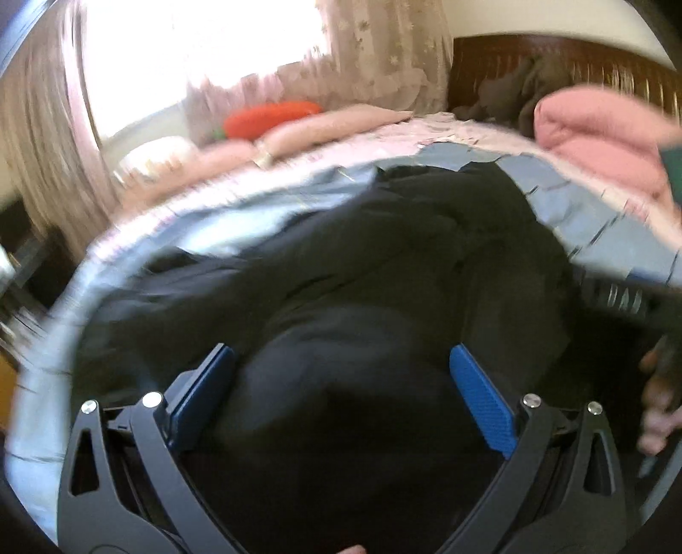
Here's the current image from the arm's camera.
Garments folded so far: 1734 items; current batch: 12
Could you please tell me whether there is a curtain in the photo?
Yes, there is.
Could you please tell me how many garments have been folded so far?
So far, 1734 items have been folded.
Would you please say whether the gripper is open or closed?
It is open.
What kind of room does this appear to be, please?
A bedroom.
Based on this photo, what's the distance between the orange carrot-shaped cushion at pixel (273, 116) and the surface at (529, 181)? Use centimeters. Leave out the unit.
108.0
